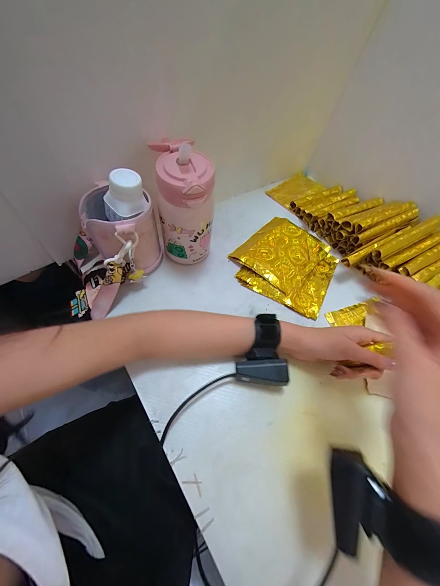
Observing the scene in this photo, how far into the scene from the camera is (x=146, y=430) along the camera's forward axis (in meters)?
0.419

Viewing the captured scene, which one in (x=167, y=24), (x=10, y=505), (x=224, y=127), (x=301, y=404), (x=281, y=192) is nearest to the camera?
(x=167, y=24)

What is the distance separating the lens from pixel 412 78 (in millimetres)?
468

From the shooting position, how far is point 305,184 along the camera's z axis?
58.3cm

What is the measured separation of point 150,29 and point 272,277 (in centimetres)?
33.6

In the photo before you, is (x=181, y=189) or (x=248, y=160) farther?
(x=248, y=160)

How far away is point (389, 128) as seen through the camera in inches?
21.27

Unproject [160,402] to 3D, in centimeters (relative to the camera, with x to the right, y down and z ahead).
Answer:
(-7.8, 14.5, 32.5)

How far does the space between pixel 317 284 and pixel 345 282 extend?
5.7 centimetres

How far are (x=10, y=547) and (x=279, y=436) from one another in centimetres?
27.0

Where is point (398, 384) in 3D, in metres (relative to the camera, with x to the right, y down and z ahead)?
(0.135, 0.069, 0.185)

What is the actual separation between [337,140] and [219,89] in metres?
0.399

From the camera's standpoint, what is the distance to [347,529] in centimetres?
19.3

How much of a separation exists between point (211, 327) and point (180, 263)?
0.170 metres

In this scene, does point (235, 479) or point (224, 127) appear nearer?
point (235, 479)

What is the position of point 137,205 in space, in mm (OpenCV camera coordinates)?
(-109, -117, 326)

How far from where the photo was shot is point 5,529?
193mm

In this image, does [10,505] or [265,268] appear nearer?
[10,505]

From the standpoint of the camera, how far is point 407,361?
190 millimetres

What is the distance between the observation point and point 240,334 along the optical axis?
1.057ft

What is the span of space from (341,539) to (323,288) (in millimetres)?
329

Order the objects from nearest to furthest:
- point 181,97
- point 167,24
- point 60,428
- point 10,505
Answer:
point 167,24 < point 10,505 < point 181,97 < point 60,428

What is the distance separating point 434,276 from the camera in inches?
15.79
